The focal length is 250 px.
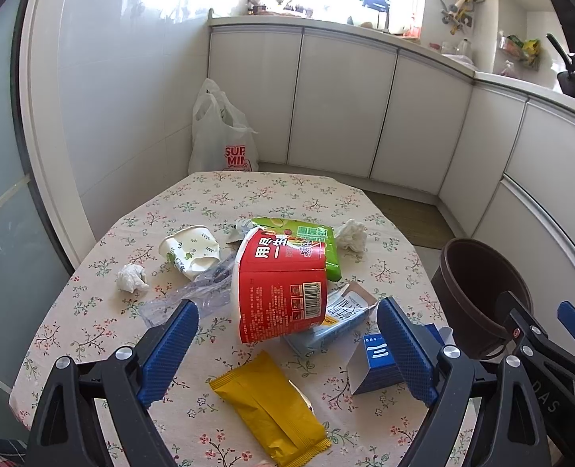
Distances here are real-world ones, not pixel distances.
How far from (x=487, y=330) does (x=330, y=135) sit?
959 millimetres

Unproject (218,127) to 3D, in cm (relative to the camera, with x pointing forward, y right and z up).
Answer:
(84.0, -25.9, 40.1)

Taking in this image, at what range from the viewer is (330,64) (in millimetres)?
819

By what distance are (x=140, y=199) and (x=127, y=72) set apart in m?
0.392

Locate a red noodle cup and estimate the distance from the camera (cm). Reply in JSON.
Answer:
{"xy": [280, 292], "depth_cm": 21.5}

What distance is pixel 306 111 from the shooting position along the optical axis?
95.8 centimetres

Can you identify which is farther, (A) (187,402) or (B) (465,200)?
(B) (465,200)

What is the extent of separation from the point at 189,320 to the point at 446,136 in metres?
1.243

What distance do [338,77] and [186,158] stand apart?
27.97 inches

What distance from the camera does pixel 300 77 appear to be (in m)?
0.869

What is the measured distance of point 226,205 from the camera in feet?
1.612

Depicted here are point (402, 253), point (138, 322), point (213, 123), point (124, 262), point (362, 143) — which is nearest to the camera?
point (138, 322)

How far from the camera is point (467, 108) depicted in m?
0.803

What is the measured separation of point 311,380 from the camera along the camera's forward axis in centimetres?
23.7

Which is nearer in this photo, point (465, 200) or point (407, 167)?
point (465, 200)

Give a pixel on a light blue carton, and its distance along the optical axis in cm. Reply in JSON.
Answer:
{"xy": [332, 324], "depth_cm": 26.5}

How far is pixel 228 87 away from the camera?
0.913m

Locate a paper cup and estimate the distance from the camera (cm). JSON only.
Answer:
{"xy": [191, 252], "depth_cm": 34.0}

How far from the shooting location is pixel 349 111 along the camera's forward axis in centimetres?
93.7

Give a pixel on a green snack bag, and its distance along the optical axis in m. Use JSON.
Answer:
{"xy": [333, 258], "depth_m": 0.352}

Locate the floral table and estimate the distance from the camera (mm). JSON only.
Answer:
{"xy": [252, 196], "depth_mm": 532}

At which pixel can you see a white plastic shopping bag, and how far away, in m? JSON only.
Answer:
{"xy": [223, 136], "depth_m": 0.863}

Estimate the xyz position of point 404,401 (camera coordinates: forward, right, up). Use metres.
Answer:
(0.214, 0.138, -0.197)
